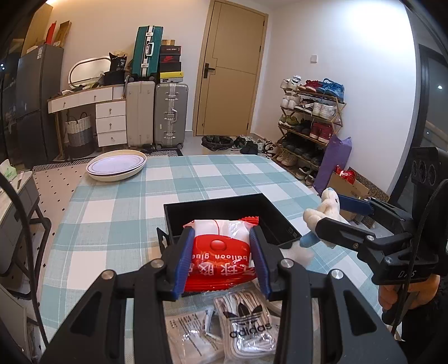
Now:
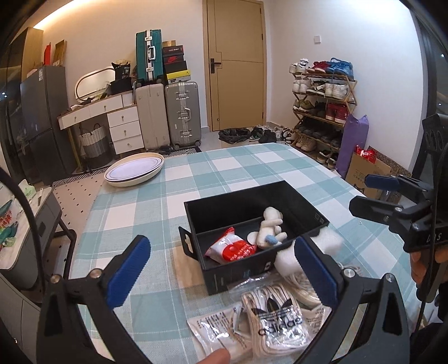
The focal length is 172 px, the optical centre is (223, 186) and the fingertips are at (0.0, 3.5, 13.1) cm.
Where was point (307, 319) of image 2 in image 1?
[276, 325]
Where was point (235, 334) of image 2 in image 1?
[207, 335]
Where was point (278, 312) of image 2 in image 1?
[249, 316]
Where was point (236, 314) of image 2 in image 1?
[208, 316]
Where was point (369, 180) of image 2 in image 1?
[342, 201]
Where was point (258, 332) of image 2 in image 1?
[229, 334]
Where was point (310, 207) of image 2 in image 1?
[284, 220]
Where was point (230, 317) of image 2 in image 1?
[202, 319]
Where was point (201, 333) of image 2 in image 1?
[174, 333]
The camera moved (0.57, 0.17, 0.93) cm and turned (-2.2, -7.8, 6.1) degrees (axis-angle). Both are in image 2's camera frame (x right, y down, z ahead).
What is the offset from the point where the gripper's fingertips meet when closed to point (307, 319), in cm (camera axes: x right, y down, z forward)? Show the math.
Same point in image 1: (276, 325)
Lens distortion: too large to triangulate
Estimated depth: about 13.5 cm
Right of the camera: about 9.6 cm
Down from the camera: about 15.3 cm
Offset = (right, down, depth) - fingertips = (9.6, 15.3, 13.5) - (0.0, 3.5, 13.1) = (9.6, 11.8, 0.4) cm
Would closing now pinch that exact spot? no
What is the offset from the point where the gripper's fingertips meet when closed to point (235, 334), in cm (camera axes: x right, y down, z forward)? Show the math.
Same point in image 1: (207, 335)
Lens distortion: too large to triangulate
Estimated depth: about 13.6 cm
Right of the camera: about 1.4 cm
Down from the camera: about 16.2 cm
Offset = (right, down, depth) - fingertips = (1.4, 16.2, 13.6) - (0.0, 3.5, 13.1) = (1.4, 12.7, 0.5) cm
Would closing now pinch that exact spot? no
